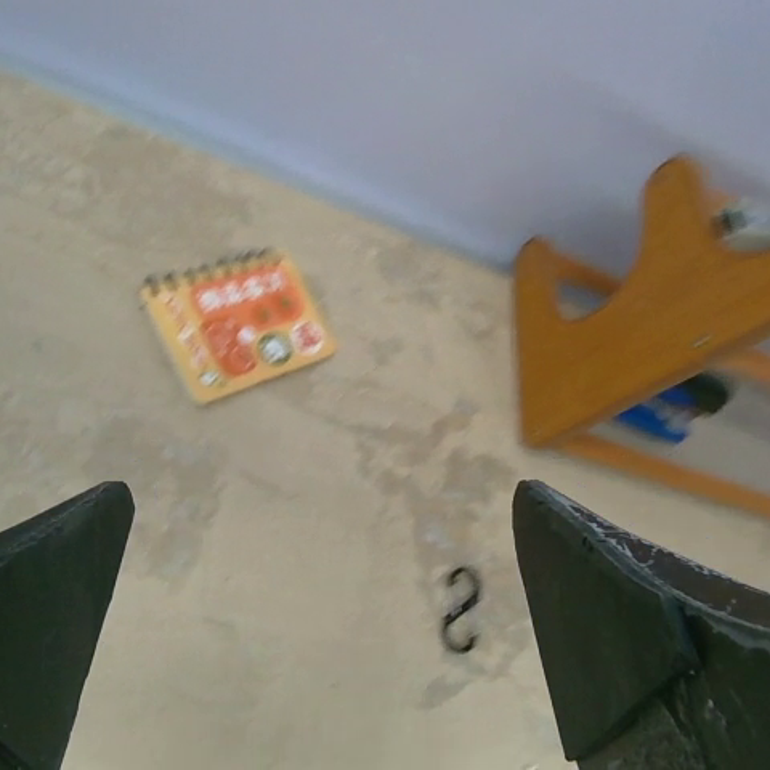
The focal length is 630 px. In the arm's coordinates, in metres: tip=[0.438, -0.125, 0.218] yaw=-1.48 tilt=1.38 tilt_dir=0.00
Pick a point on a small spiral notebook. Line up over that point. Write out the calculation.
Small spiral notebook: pixel (238, 321)
Spot straight below the gripper: (166, 629)
Offset right in the image ≈ 0.015 m
Offset up in the image ≈ 0.180 m
Image right, in the arm's axes = (cos(yaw), sin(yaw)) = (cos(-1.48), sin(-1.48)) = (0.091, -0.996)
Image up, in the arm's axes = (-sin(yaw), cos(yaw)) = (0.996, 0.091)
Move = offset right × image right + offset up × image up = 0.015 × (0.091, -0.996) + 0.180 × (0.996, 0.091) = (0.181, 0.001) m
New position = tip + move = (0.438, -0.125) + (0.181, 0.001) = (0.619, -0.124) m
Distance to move = √(0.181² + 0.001²) = 0.181 m
Lined up to begin with (within 0.02 m)? 0.181 ≥ 0.02, so no
